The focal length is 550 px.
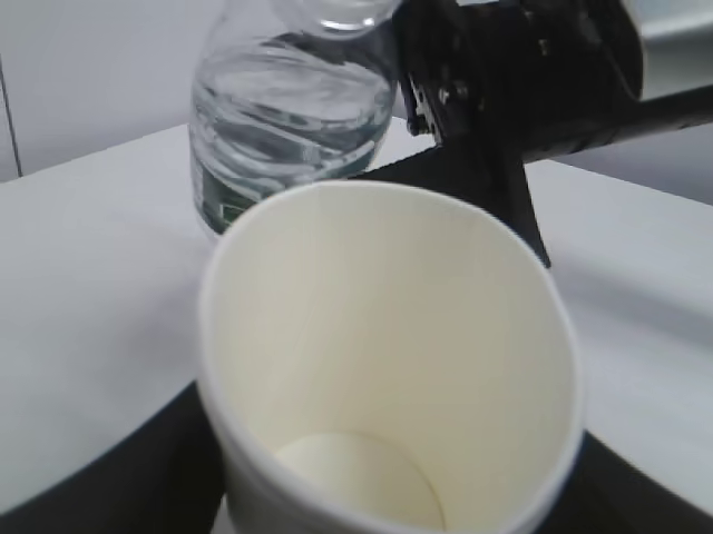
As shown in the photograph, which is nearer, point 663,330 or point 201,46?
point 663,330

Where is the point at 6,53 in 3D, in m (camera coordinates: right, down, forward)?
(-0.241, -0.134, 0.380)

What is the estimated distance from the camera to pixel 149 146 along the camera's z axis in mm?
493

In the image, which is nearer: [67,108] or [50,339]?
[50,339]

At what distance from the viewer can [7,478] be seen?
0.685 ft

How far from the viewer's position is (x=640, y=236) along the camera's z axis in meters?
0.48

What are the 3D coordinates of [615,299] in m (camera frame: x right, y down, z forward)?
(0.181, 0.036, 0.386)

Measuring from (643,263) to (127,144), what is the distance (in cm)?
44.8

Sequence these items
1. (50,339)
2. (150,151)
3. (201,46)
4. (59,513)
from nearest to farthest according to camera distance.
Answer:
(59,513)
(50,339)
(150,151)
(201,46)

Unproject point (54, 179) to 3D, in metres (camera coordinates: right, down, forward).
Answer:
(-0.227, -0.052, 0.414)

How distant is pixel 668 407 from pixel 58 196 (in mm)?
411

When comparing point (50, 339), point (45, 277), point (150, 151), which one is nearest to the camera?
point (50, 339)

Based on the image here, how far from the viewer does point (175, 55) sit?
0.53m

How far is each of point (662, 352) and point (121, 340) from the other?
31.4cm

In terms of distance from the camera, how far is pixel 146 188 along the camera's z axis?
16.69 inches

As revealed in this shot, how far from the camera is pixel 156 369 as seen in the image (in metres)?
0.27

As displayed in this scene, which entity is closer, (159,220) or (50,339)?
(50,339)

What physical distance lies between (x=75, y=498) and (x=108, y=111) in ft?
1.55

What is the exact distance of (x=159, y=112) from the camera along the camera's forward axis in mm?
533

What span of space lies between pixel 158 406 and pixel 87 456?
0.114 ft

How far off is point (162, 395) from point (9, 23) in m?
0.29

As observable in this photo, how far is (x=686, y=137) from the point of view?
1.936 feet

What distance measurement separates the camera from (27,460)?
0.22m
